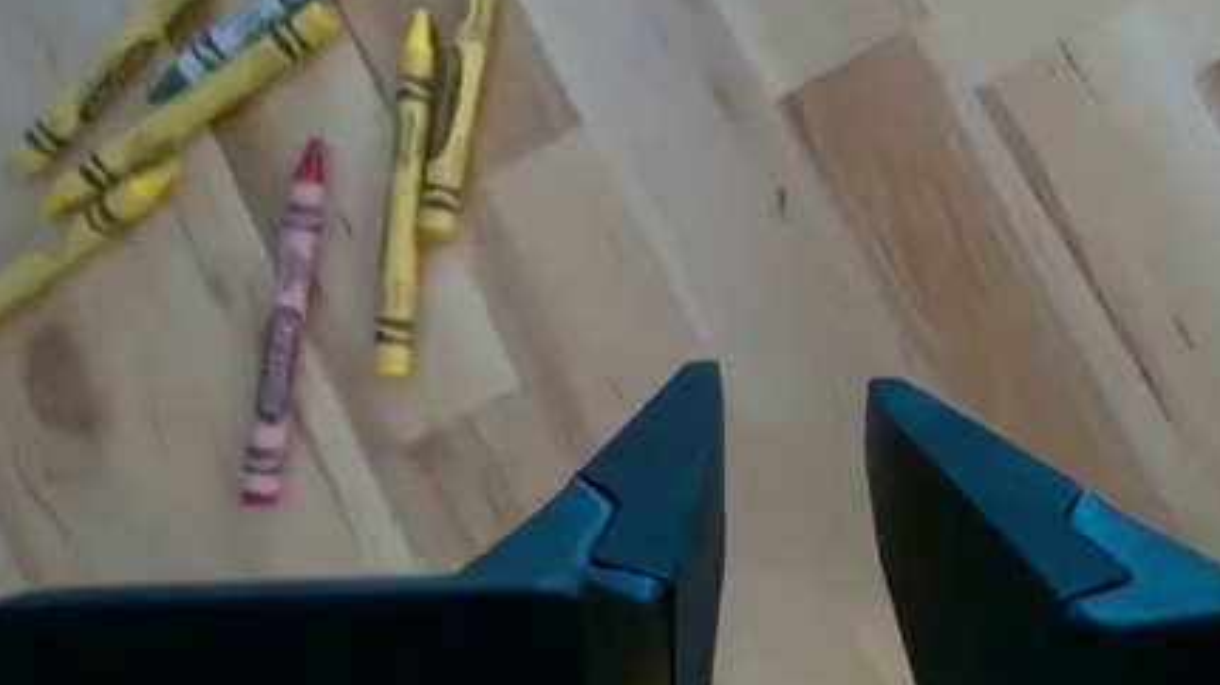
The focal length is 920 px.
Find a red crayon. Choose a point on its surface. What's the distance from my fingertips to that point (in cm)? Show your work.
Where the fingertips would meet: pixel (819, 409), depth ≈ 10.9 cm
Red crayon: pixel (301, 227), depth ≈ 23.1 cm
Forward = object depth - fingertip depth = 23.1 - 10.9 = 12.2 cm
Right of the fingertips ≈ -11.9 cm
Down from the fingertips ≈ -2.5 cm
Total distance = √(forward² + right² + down²) = √(12.2² + (-11.9)² + (-2.5)²) = 17.2 cm
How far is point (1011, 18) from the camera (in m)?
0.226
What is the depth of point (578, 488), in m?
0.074
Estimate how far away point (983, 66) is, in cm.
22.5
